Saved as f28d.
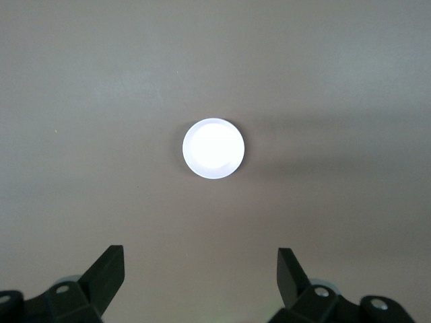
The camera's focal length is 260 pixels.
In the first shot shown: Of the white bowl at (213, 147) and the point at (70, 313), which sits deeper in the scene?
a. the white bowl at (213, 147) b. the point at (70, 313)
a
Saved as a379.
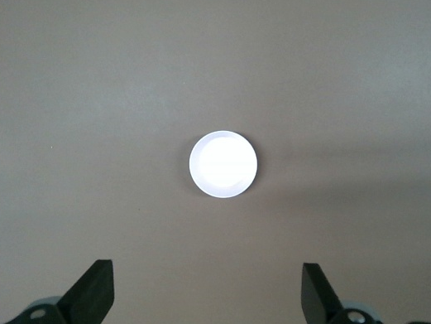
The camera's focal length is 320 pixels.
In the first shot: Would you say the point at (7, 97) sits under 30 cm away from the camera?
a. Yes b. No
b
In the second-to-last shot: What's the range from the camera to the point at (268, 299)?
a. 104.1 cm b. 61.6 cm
b
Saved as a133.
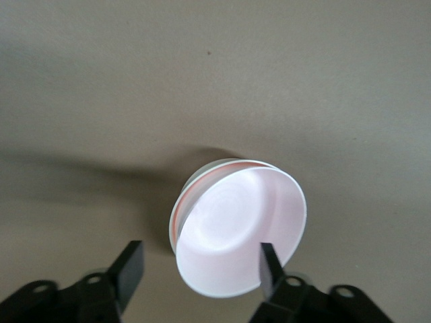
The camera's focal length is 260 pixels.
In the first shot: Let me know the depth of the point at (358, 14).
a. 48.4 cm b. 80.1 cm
a
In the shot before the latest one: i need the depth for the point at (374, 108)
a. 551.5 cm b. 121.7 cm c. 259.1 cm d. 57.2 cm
d
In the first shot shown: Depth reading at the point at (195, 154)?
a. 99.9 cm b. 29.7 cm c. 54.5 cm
c
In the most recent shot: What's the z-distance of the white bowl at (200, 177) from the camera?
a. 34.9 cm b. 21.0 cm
b
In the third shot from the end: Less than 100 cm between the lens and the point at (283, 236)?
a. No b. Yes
b
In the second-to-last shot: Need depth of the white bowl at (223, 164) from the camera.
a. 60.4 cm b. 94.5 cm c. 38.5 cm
a
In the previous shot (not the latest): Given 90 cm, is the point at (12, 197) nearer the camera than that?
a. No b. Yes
b
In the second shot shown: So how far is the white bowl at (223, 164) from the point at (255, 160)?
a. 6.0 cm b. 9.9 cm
a
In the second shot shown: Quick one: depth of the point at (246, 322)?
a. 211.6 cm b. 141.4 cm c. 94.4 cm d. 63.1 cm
d
